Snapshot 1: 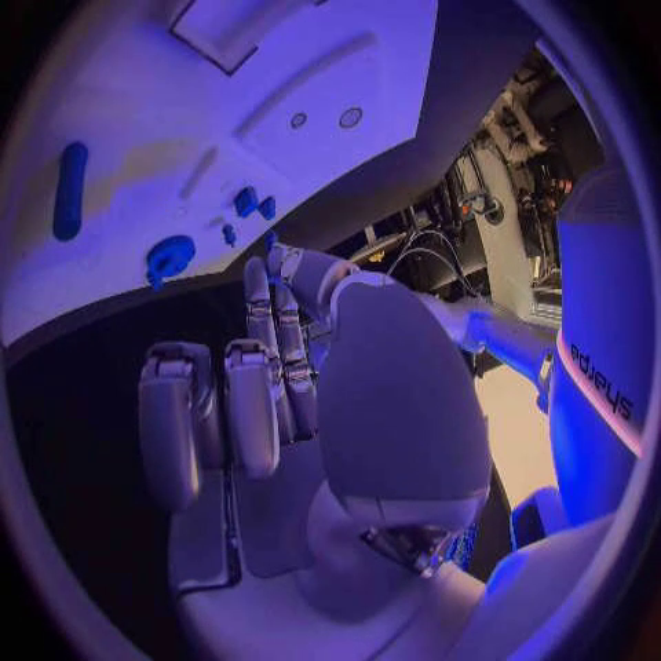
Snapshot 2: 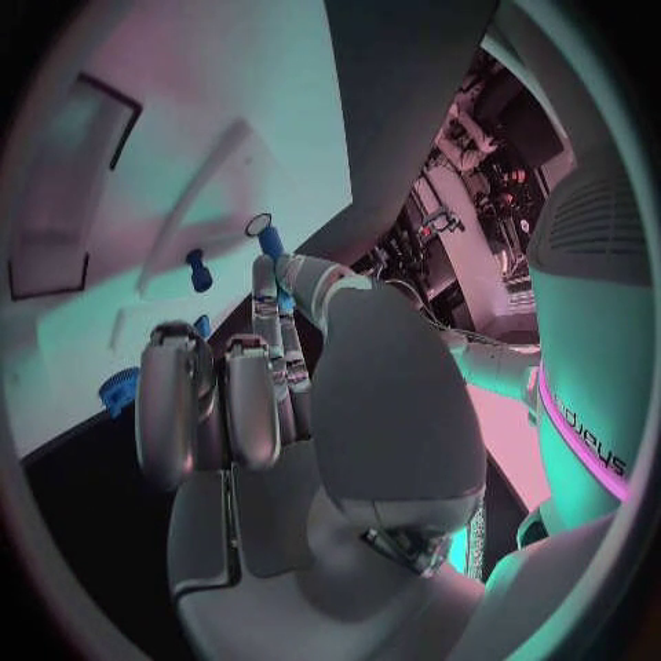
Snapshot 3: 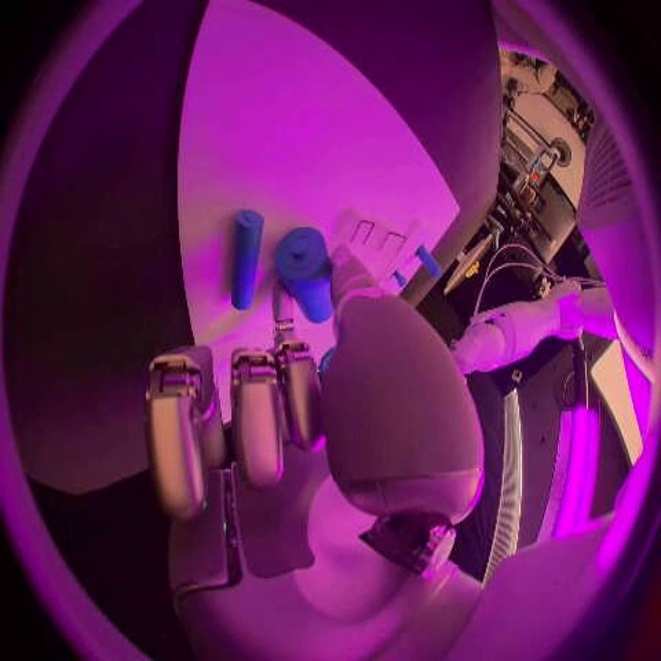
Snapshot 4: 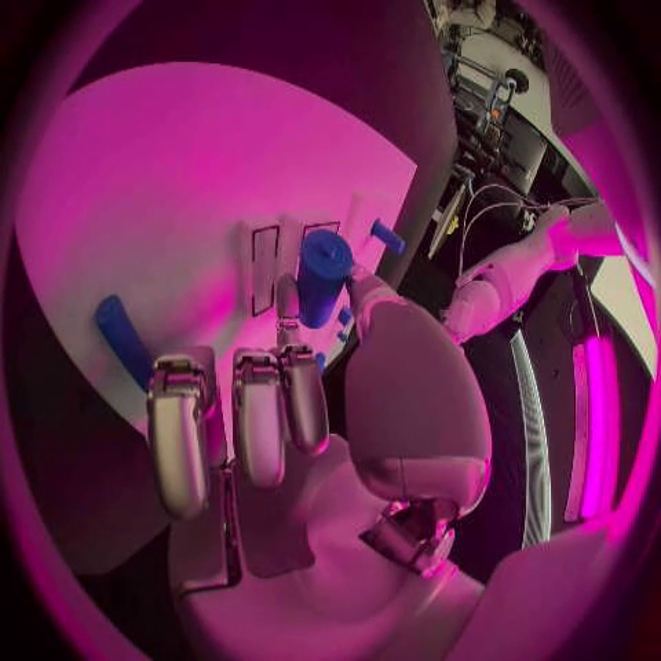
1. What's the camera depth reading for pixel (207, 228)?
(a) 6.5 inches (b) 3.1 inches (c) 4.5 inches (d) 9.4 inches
(b) 3.1 inches
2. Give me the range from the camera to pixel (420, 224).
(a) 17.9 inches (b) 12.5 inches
(a) 17.9 inches
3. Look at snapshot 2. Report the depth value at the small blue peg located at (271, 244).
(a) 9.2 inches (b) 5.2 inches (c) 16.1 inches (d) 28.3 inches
(b) 5.2 inches
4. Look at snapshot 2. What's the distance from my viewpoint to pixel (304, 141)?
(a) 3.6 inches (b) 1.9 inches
(a) 3.6 inches
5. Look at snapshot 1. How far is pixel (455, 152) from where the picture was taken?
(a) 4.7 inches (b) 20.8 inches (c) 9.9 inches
(c) 9.9 inches
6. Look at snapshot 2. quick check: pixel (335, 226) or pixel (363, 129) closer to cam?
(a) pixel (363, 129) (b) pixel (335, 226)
(a) pixel (363, 129)
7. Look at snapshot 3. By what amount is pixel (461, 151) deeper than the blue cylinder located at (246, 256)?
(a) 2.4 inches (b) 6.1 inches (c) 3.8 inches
(a) 2.4 inches
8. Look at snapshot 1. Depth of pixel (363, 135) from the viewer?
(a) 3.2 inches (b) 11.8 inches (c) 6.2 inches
(c) 6.2 inches
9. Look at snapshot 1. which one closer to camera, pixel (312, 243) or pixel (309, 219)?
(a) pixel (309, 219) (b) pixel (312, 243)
(a) pixel (309, 219)
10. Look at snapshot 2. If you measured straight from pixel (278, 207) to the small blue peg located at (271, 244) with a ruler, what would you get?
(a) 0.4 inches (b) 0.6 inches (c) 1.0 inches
(c) 1.0 inches
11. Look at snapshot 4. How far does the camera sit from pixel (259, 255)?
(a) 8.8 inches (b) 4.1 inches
(b) 4.1 inches
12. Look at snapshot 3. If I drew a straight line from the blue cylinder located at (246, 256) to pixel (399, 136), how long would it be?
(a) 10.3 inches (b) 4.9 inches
(b) 4.9 inches
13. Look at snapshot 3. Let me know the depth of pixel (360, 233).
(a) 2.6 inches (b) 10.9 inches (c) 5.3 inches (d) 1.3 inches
(c) 5.3 inches
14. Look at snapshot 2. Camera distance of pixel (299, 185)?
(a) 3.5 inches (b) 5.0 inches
(b) 5.0 inches
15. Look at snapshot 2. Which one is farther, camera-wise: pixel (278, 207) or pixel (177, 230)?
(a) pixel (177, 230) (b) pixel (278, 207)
(b) pixel (278, 207)
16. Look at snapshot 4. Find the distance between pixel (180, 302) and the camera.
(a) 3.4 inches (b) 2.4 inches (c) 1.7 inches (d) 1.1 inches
(a) 3.4 inches
